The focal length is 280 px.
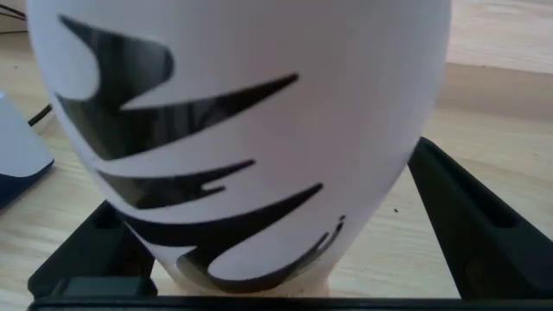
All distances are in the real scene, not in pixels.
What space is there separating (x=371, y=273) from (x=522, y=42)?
0.377 meters

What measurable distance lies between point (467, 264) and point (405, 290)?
0.352 ft

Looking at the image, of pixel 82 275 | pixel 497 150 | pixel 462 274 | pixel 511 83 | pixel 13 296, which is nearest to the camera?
pixel 82 275

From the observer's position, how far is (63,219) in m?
0.201

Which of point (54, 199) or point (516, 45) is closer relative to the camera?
point (54, 199)

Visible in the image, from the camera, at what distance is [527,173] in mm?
243

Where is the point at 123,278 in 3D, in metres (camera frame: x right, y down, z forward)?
(-0.034, 0.027, 0.062)

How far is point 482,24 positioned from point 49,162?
489 mm

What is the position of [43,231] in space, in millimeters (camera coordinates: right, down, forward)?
(-160, 52, 194)

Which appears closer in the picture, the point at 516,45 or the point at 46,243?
the point at 46,243

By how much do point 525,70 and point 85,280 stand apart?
0.506 m

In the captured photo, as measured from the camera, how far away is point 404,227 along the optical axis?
0.202 m

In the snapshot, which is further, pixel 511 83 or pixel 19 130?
pixel 511 83

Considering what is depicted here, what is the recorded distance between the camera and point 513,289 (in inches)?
2.60

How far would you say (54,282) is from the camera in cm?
6.2

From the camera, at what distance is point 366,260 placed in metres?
0.185

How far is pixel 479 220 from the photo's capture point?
7.8 cm

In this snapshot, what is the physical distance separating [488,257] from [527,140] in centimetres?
27.6

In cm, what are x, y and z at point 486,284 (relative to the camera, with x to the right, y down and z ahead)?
(5.5, 3.4, 7.5)

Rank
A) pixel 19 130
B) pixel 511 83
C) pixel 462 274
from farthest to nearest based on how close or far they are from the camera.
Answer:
pixel 511 83, pixel 19 130, pixel 462 274

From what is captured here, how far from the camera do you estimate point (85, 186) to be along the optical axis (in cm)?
22.3

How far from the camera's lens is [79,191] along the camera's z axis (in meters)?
0.218

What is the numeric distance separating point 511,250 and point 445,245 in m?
0.024
